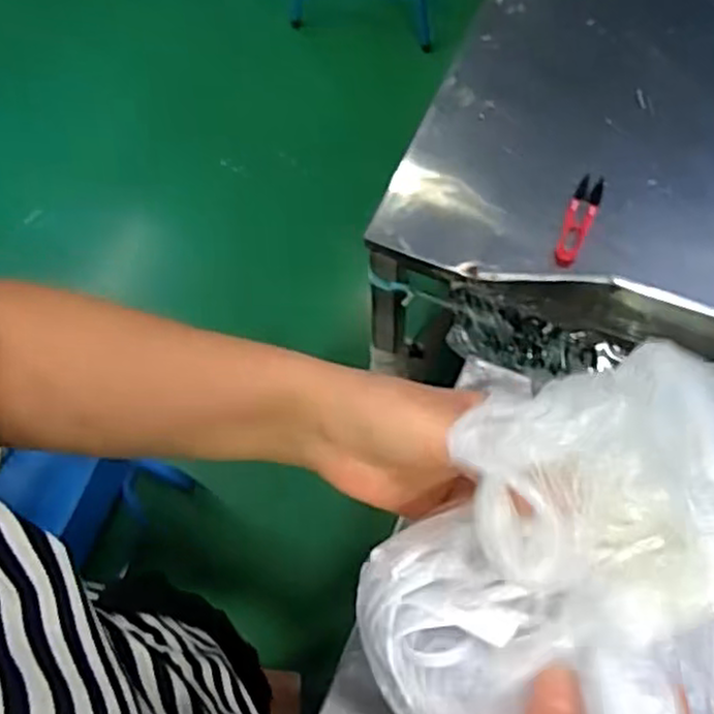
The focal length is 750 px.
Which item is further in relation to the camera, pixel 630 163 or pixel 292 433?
pixel 630 163

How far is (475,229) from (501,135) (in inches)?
4.44

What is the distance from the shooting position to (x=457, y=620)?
0.294 meters

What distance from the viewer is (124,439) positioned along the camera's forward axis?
0.374 m

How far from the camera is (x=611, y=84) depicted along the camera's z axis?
2.437 feet

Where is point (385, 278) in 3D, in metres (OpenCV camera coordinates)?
(0.028, -0.076, 0.727)

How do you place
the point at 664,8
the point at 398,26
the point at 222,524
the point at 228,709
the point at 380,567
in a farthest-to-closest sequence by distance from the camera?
the point at 398,26
the point at 222,524
the point at 664,8
the point at 228,709
the point at 380,567

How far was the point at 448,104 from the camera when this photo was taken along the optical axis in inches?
28.74

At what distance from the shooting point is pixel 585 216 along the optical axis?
66.3 centimetres

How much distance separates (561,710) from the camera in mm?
277

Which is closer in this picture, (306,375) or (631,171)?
(306,375)

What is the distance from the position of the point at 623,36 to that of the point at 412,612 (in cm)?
68.9

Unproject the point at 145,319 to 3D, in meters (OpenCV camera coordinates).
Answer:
(-0.107, -0.019, 0.384)

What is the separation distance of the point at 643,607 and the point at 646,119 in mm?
588

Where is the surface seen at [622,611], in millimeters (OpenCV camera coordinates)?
(98, 94, 275)

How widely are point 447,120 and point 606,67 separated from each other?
0.588 ft

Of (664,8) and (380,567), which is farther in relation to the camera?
(664,8)

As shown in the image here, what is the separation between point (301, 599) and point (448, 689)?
1.128 meters

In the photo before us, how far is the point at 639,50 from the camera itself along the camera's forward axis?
766 mm

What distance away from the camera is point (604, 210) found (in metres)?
0.674

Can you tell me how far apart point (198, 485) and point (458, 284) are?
90.0cm

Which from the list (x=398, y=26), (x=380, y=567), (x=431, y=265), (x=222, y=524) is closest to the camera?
(x=380, y=567)

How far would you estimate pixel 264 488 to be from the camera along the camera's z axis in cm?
142.2
